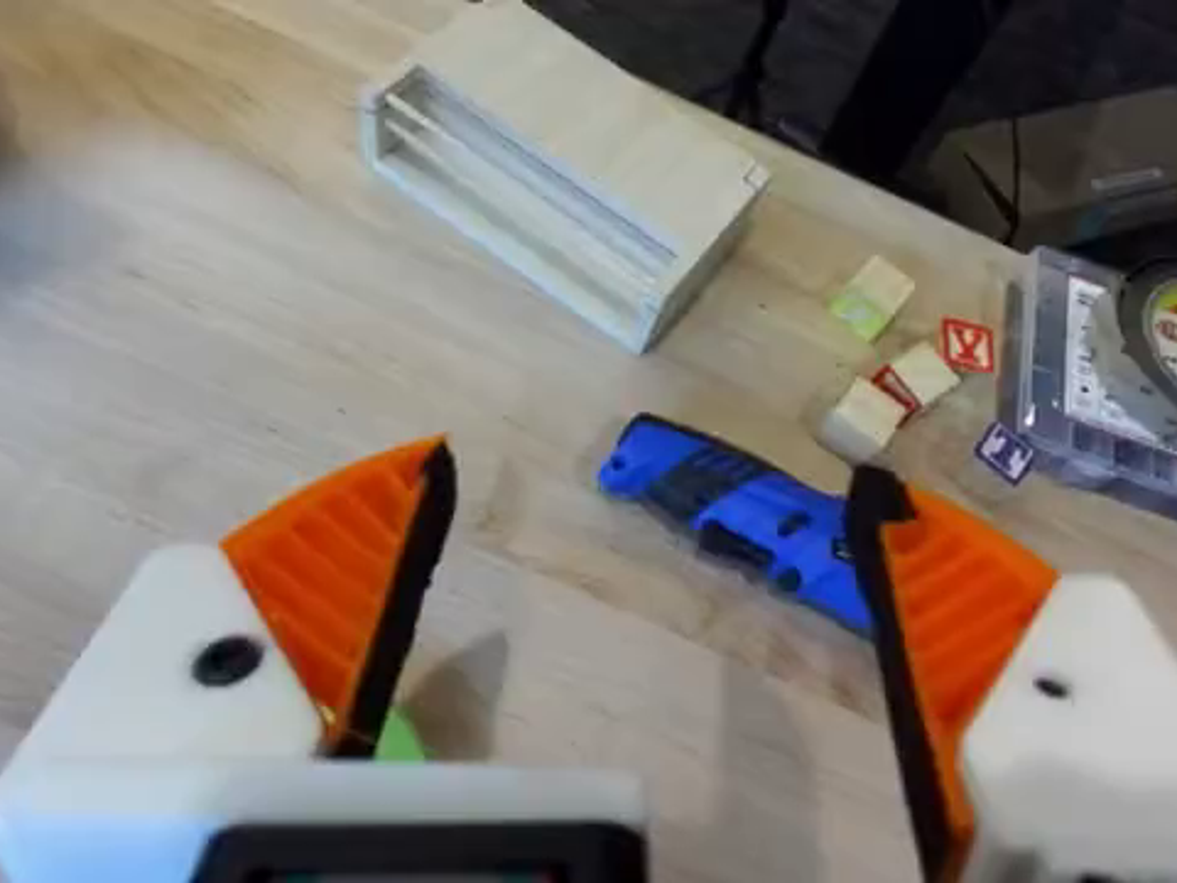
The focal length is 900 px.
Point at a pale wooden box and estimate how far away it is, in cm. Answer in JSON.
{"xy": [540, 148], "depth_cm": 44.9}
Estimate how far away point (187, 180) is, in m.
0.457
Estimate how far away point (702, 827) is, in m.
0.378
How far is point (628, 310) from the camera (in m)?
0.464
